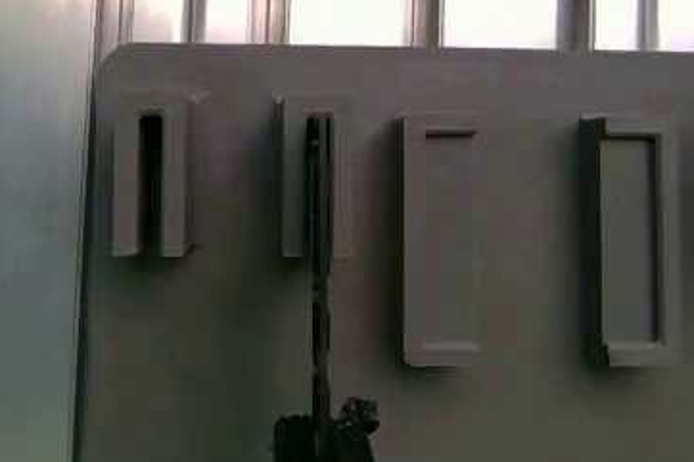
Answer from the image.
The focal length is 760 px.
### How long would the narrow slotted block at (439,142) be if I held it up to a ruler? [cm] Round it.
Approximately 6 cm

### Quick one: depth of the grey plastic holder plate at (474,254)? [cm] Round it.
Approximately 18 cm

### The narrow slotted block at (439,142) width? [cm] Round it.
Approximately 2 cm

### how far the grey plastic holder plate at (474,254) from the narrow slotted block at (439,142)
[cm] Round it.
Approximately 3 cm

